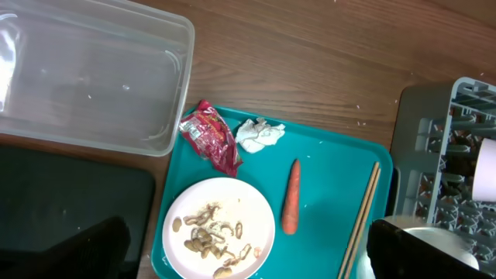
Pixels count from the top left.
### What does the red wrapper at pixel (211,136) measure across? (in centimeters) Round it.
The physical width of the red wrapper at pixel (211,136) comes out to 7cm.

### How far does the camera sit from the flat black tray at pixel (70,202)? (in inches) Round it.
The flat black tray at pixel (70,202) sits 15in from the camera.

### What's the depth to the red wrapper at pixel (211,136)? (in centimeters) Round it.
The red wrapper at pixel (211,136) sits 41cm from the camera.

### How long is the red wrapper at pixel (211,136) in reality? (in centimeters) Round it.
Tip to tip, the red wrapper at pixel (211,136) measures about 12cm.

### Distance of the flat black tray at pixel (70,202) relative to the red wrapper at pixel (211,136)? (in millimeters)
The distance separating the red wrapper at pixel (211,136) and the flat black tray at pixel (70,202) is roughly 242mm.

